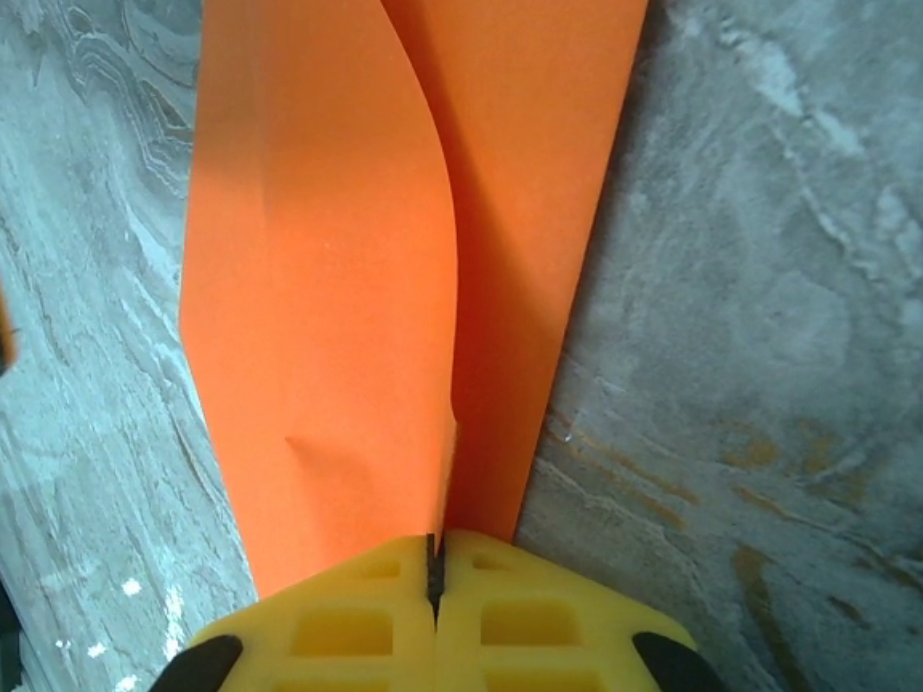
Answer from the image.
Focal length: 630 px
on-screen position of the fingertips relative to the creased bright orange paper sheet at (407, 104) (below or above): below
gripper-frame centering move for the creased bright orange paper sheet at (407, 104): left: 0.4 cm and up: 6.3 cm
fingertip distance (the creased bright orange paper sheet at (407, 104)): 6.6 cm
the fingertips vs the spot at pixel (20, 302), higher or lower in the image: lower
